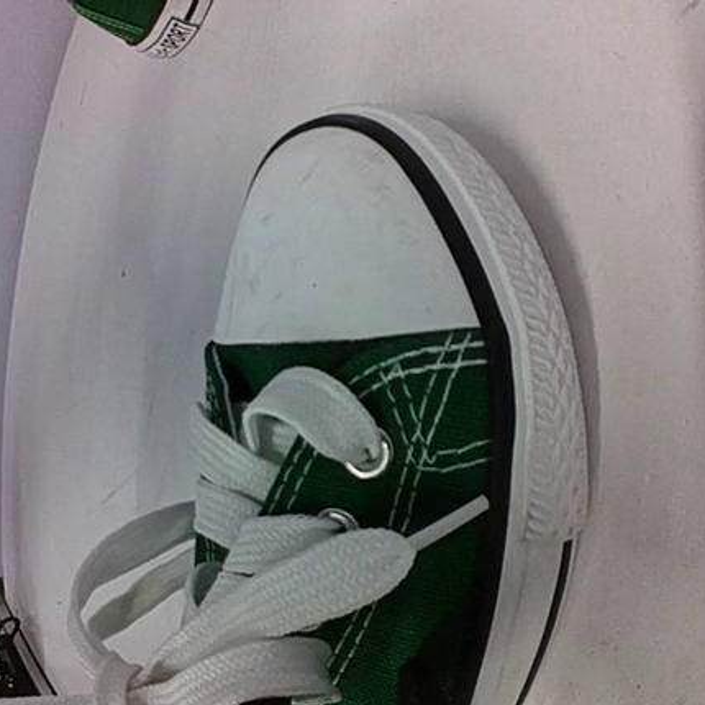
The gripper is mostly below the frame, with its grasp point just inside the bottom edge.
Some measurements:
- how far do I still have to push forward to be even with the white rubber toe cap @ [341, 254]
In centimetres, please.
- 4.1 cm.
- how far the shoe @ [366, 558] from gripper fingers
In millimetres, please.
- 28 mm.
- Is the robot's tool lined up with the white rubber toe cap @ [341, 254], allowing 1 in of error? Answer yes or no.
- No.
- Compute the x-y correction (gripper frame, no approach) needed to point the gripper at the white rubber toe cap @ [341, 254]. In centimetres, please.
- Left: 0.3 cm / up: 6.5 cm.
